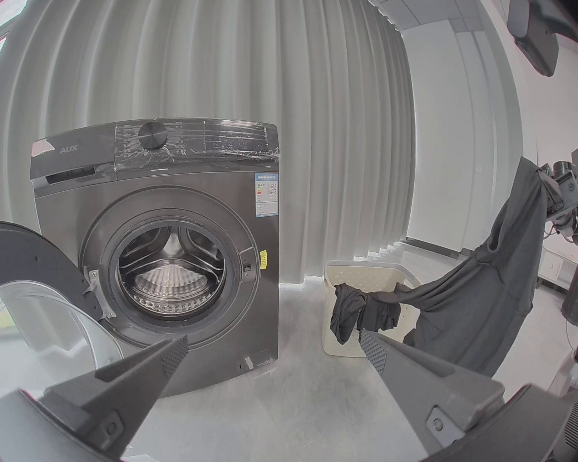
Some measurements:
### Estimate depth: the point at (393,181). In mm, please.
1751

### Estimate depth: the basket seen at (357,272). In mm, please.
831

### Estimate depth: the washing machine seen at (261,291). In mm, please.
526

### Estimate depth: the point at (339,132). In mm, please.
1161

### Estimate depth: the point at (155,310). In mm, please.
445

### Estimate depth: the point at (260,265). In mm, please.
504

